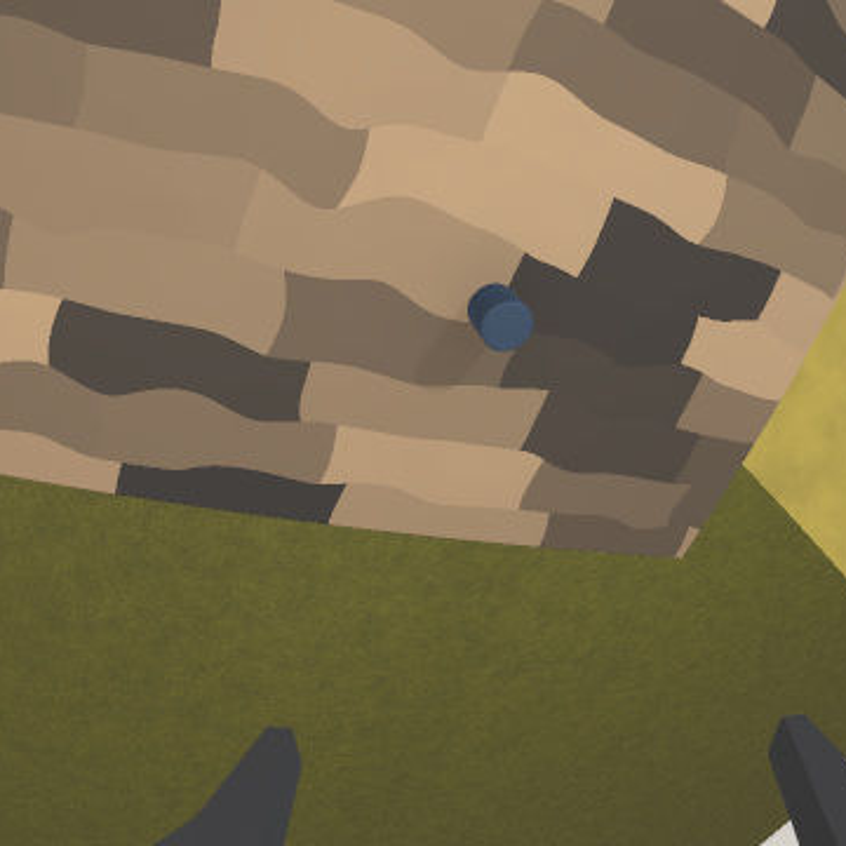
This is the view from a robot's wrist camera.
In the gripper frame, what's the up/down move from the current aim to point (381, 200), in cm? A rough figure will do. Format: JSON Use signs: + is down.
=> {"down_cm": -7}
In the gripper frame, what's the up/down move from the current aim to point (497, 27), in cm? A rough figure will do. Format: JSON Positive means down.
=> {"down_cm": -15}
how far do the fingers have to go forward to get to the cylinder
Give it in cm. A rough figure will do. Format: JSON
=> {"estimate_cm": 25}
Measure the gap from the fingertips to point (588, 504). Give it in cm. A rough figure will do. Format: JSON
=> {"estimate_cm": 37}
how far ahead of the gripper tips is point (497, 27) along its axis
Give it in cm. A rough figure will do. Format: JSON
=> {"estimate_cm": 26}
What's the sideways correction so the jaws line up with point (381, 200), in cm? A rough figure will do. Format: JSON Use signs: + is right.
=> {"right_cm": -6}
what is distance of point (381, 200) to the camera
Give it in cm. A rough figure will do. Format: JSON
=> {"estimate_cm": 32}
Are you pointing at the cylinder closely enough that the miss is under 2 cm? Format: JSON
=> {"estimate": true}
